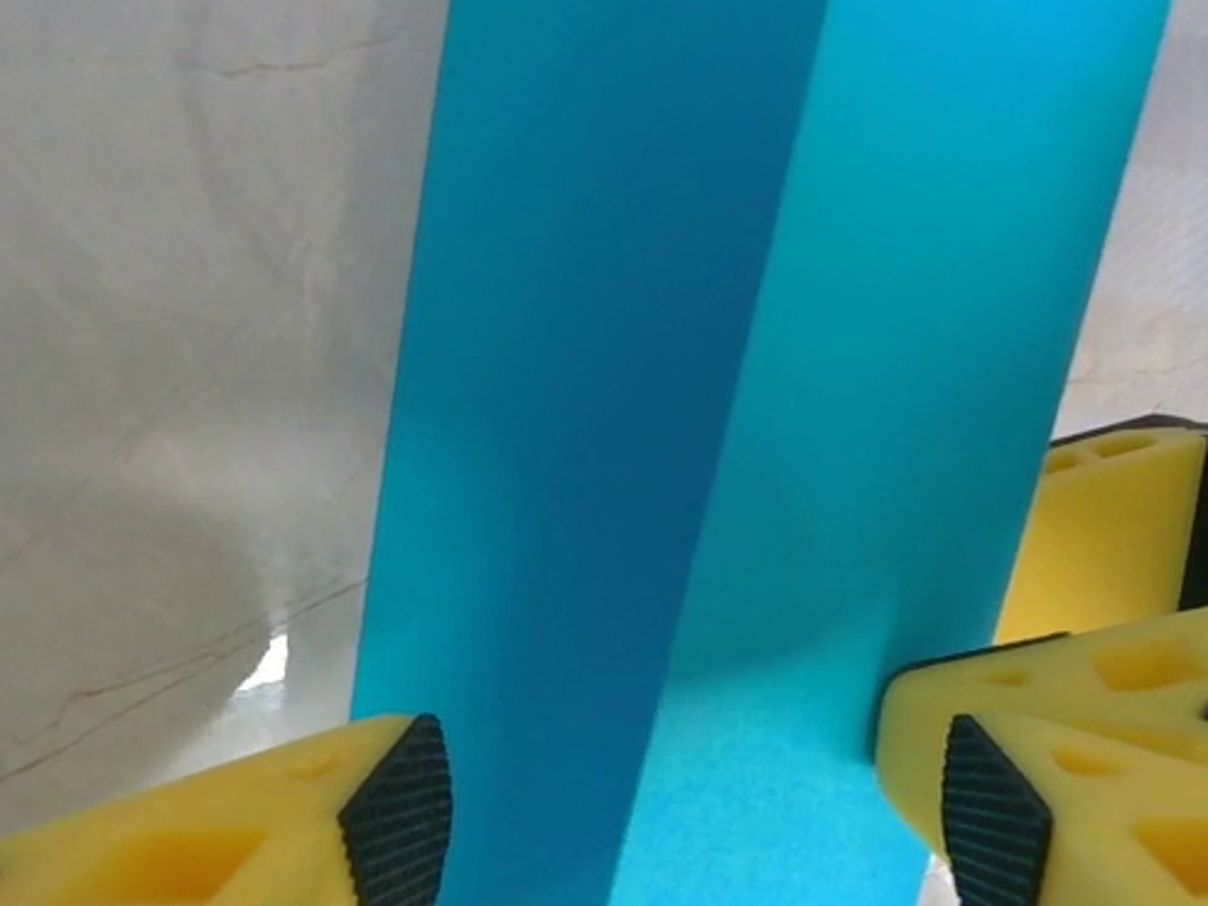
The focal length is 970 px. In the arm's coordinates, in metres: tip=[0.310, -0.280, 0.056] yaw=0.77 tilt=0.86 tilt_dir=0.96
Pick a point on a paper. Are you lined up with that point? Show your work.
Paper: at (725, 295)
Where the gripper would land if lowered vertically: (694, 763)
Offset right in the image ≈ 0.006 m
Offset up in the image ≈ 0.045 m
Image right, in the arm's axes = (cos(yaw), sin(yaw)) = (cos(0.77), sin(0.77)) = (0.718, 0.696)
Image up, in the arm's axes = (-sin(yaw), cos(yaw)) = (-0.696, 0.718)
Move = offset right · image right + offset up · image up = 0.006 · (0.718, 0.696) + 0.045 · (-0.696, 0.718) = (-0.027, 0.036) m
Target = tip + move = (0.310, -0.280) + (-0.027, 0.036) = (0.283, -0.244) m
Length of the move = √((-0.027)² + 0.036²) = 0.045 m
Lined up (within 0.02 m)? 0.045 ≥ 0.02, so no
